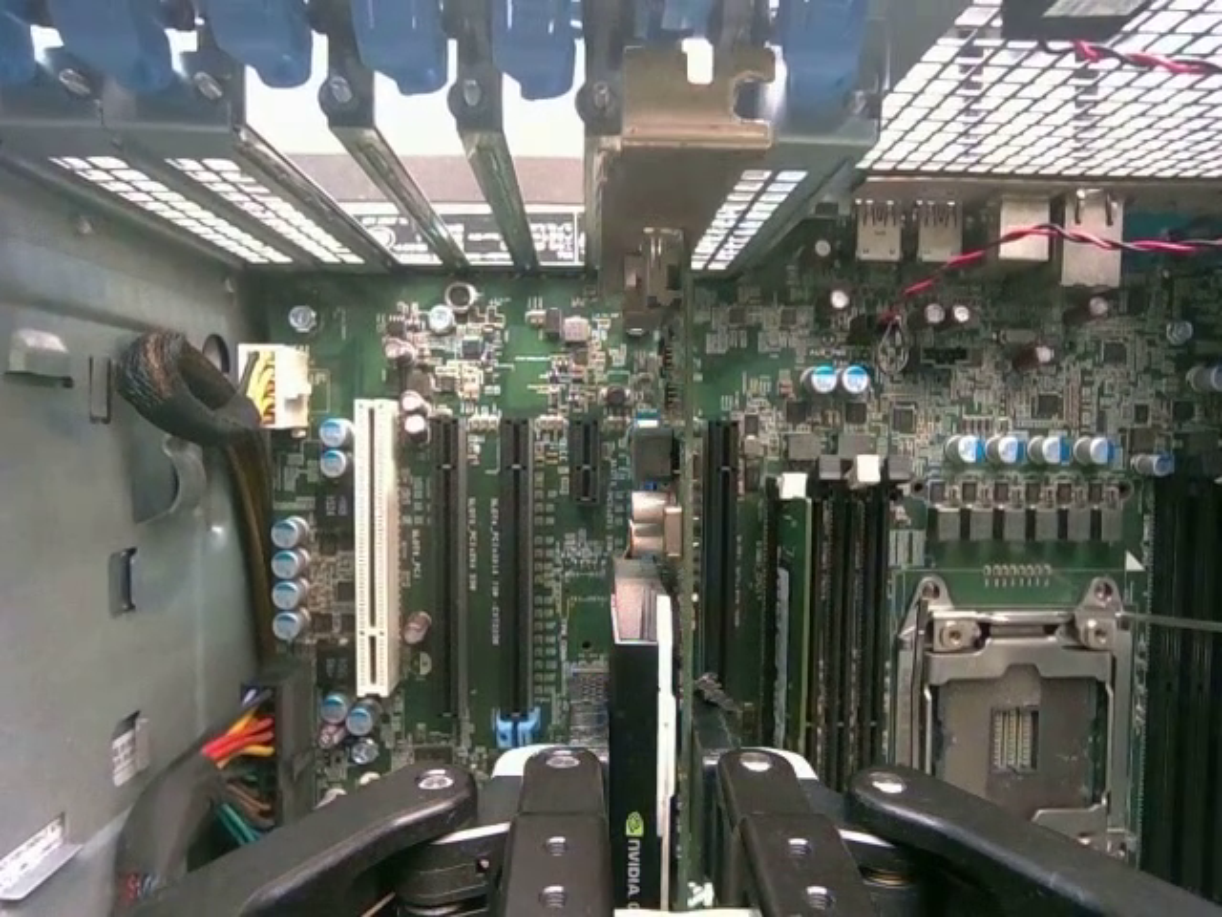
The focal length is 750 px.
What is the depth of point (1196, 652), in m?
0.236
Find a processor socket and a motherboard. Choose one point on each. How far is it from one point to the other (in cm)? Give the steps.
Processor socket: at (1014, 719), depth ≈ 23.5 cm
Motherboard: at (556, 362), depth ≈ 22.8 cm
Gap in the image plane ≈ 18.2 cm
Depth gap = 23.5 - 22.8 = 0.7 cm
Distance = sqrt(gap in the image plane^2 + depth gap^2) = sqrt(18.2^2 + 0.7^2) = 18.2 cm
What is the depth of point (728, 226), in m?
0.170
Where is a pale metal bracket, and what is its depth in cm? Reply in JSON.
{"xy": [678, 132], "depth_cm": 11.7}
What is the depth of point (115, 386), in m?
0.164
